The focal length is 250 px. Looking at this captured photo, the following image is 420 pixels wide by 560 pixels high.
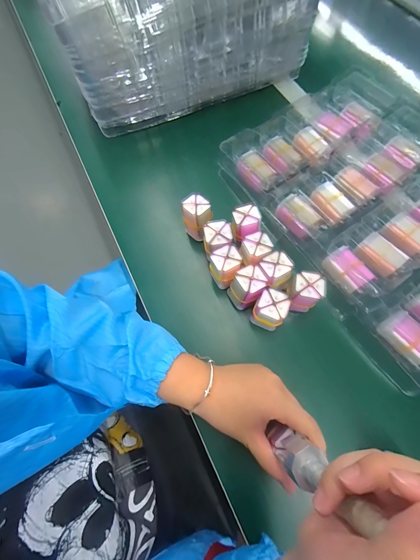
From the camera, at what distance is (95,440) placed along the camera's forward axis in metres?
0.253

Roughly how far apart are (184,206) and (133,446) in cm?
32.1

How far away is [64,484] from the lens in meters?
0.207

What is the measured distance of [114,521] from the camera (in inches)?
8.41

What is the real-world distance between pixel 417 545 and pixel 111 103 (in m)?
0.549

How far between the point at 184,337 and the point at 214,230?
146 millimetres

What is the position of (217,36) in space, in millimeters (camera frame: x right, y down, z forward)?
(12, -377, 386)

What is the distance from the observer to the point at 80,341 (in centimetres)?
25.9

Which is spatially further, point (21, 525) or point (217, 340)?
point (217, 340)

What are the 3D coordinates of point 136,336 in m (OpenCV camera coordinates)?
(-0.081, 0.061, 0.272)

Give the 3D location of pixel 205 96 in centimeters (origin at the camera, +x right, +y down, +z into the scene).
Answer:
(-0.9, -33.4, 45.5)

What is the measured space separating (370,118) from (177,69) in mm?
313

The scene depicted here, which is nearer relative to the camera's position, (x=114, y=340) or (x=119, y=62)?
(x=114, y=340)

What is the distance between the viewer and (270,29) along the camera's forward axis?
0.410 metres

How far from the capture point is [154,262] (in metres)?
0.360

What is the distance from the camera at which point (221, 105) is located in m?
0.477

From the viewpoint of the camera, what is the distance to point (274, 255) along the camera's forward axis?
0.991 ft

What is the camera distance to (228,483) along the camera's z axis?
0.308 meters

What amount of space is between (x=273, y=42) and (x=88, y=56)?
0.306 meters

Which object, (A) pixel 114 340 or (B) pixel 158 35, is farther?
(B) pixel 158 35

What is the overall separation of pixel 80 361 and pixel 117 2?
44.7 centimetres

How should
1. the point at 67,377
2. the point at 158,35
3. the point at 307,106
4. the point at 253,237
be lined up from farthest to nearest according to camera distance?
the point at 307,106 > the point at 158,35 > the point at 253,237 > the point at 67,377

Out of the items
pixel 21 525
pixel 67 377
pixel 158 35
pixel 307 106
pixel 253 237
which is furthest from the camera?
pixel 307 106
